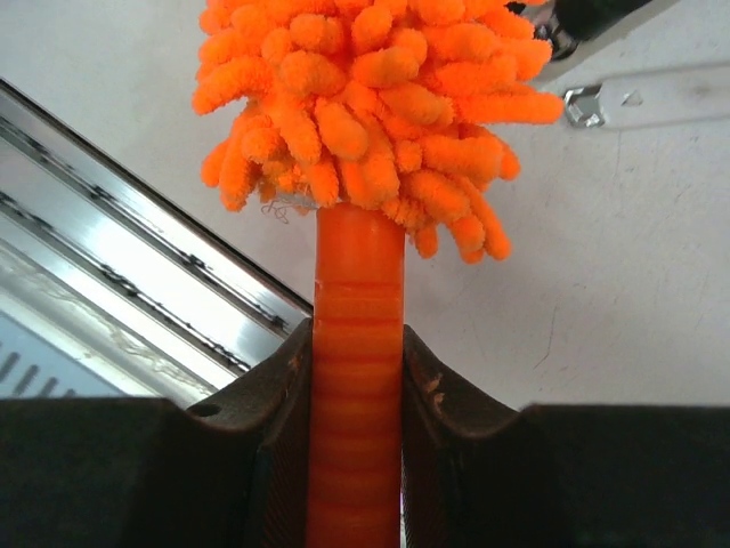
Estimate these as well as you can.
- If I'm looking through this camera, how far away is the spot at (253, 244)?
- Around 23.4 cm.
- Report the depth difference of the spot at (159, 166) with respect to the spot at (423, 437).
- The spot at (159, 166) is farther by 15.3 cm.
- distance from camera to the spot at (342, 528)?
- Roughly 10.9 cm from the viewpoint.
- Estimate the real-world distance between the spot at (342, 528) and the spot at (687, 211).
- About 26.0 cm apart.
- Could you check if the spot at (302, 324) is closer to the camera than 10 cm? (yes/no)
- No
- If you stretched a string from the spot at (159, 166) straight to the spot at (423, 437), how long would it be?
- About 20.8 cm apart.
